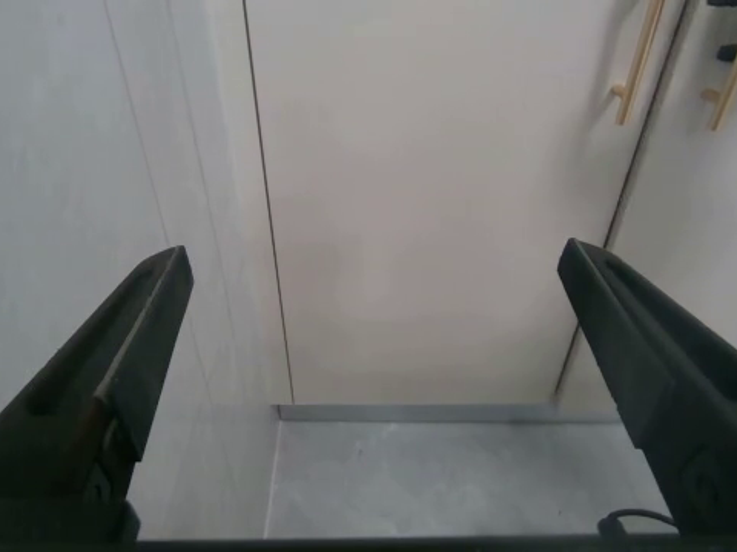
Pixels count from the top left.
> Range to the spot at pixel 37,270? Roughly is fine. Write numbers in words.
One hundred eighty-nine millimetres.
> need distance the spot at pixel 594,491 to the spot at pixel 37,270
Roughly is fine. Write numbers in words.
Eight hundred thirty-seven millimetres.
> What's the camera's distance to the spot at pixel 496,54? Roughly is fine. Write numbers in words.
Four hundred seventy-three millimetres.
